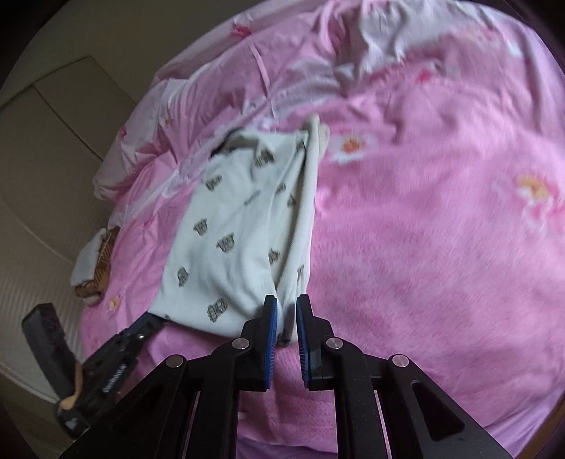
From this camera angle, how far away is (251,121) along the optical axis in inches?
14.56

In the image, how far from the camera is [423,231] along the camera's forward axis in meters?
0.118

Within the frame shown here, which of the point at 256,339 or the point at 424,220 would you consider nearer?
the point at 256,339

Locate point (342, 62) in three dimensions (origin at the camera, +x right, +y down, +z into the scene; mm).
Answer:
(98, -312, 272)

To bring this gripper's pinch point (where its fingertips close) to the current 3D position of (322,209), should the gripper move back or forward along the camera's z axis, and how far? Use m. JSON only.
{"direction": "forward", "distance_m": 0.055}

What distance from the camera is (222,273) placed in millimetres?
162

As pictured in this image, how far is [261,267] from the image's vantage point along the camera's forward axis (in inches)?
6.06

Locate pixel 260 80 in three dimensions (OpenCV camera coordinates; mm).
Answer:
(-50, -328, 349)

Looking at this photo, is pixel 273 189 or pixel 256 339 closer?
pixel 256 339

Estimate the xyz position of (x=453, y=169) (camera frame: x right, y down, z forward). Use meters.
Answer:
(0.141, -0.062, 0.135)

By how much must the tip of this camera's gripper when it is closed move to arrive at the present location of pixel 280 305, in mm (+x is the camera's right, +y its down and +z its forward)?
(-4, 4, 6)

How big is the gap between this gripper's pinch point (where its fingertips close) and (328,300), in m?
0.027

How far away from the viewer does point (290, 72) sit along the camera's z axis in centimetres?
30.7

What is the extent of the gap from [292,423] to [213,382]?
0.396 ft

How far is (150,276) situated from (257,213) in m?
0.191

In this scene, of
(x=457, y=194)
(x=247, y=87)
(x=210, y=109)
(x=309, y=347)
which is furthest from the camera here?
(x=210, y=109)

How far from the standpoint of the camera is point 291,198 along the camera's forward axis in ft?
0.598

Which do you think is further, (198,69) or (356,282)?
(198,69)

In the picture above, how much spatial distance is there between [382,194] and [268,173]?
4.45 inches

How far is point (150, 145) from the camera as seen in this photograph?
596 mm

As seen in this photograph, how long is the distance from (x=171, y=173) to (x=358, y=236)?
56.8cm

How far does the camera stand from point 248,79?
0.363 meters

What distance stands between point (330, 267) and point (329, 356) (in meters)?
0.076

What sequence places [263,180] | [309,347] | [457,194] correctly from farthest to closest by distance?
[263,180], [457,194], [309,347]

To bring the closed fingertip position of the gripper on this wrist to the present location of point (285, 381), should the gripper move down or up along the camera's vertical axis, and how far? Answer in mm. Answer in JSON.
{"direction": "down", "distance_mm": 64}

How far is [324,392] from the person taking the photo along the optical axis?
0.118 meters

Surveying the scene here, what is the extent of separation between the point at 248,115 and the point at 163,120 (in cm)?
37.5
